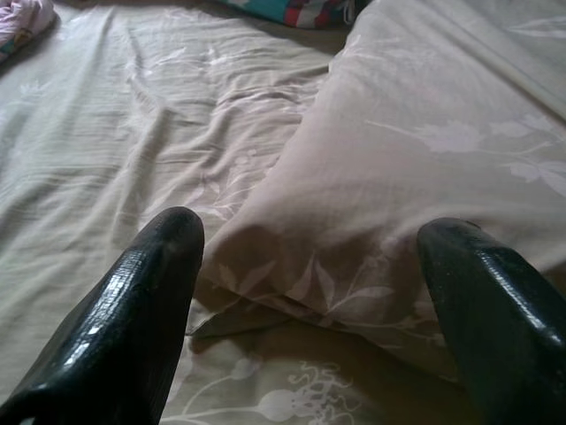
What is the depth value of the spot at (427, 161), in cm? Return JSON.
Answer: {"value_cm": 28.0}
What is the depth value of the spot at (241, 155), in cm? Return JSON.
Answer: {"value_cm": 47.0}
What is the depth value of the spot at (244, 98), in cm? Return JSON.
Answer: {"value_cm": 55.9}
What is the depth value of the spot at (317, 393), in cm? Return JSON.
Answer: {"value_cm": 26.9}
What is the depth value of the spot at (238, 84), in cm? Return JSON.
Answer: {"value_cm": 58.9}
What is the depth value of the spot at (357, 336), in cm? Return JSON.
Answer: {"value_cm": 28.1}
